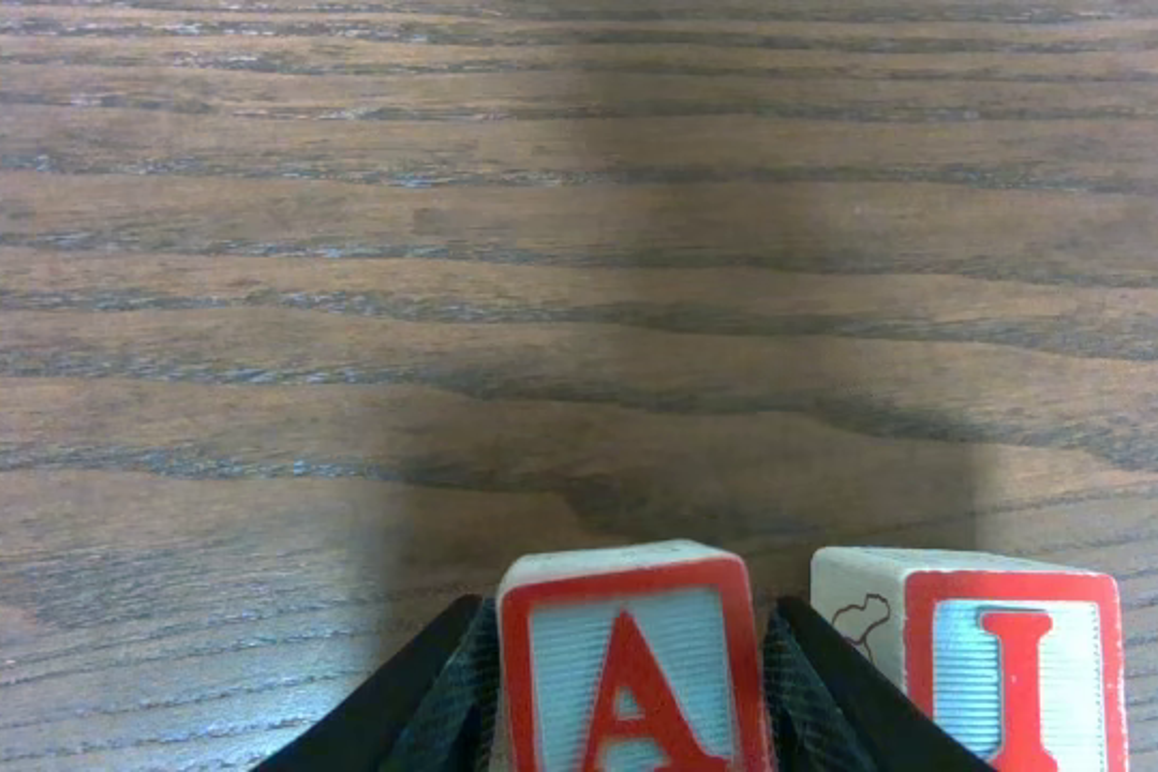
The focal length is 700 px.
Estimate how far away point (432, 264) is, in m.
0.114
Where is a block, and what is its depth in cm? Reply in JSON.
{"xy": [627, 620], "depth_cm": 8.0}
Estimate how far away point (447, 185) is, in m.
0.117
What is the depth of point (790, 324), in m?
0.120
